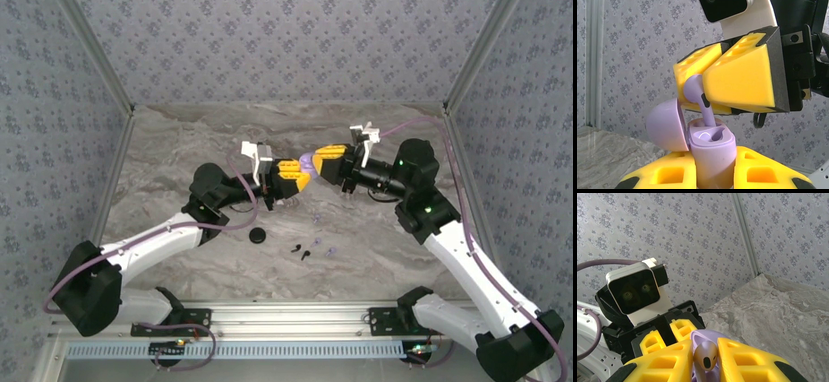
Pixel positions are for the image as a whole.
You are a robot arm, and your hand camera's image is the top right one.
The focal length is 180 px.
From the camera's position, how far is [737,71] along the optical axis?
9.3 cm

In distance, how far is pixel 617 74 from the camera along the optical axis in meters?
0.745

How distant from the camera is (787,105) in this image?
11.9cm

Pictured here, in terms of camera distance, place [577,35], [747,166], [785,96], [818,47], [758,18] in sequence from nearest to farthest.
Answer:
1. [747,166]
2. [785,96]
3. [758,18]
4. [818,47]
5. [577,35]

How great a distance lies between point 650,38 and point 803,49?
2.092 feet

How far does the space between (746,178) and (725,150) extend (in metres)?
0.014

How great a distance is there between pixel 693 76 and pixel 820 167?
16.14 inches

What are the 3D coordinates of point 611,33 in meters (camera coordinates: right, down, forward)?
(-0.353, -0.234, 0.708)

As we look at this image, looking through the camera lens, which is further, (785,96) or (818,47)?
(818,47)

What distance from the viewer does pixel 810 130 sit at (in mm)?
654

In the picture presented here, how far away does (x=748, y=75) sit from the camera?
94 millimetres

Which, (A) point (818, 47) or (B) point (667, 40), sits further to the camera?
(B) point (667, 40)

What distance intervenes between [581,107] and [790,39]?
82.8 centimetres

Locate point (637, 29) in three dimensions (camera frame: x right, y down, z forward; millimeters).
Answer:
(-245, -244, 686)

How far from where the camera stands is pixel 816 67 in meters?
0.219

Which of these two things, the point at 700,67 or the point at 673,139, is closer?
the point at 673,139

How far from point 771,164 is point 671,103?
0.161 feet

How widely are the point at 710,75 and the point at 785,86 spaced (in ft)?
0.193

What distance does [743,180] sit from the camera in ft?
0.202

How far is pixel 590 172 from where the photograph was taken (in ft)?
1.724

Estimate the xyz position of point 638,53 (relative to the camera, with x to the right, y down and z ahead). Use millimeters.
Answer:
(-250, -156, 709)

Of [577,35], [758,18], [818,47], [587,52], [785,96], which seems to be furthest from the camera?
[587,52]

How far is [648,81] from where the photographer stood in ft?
2.392
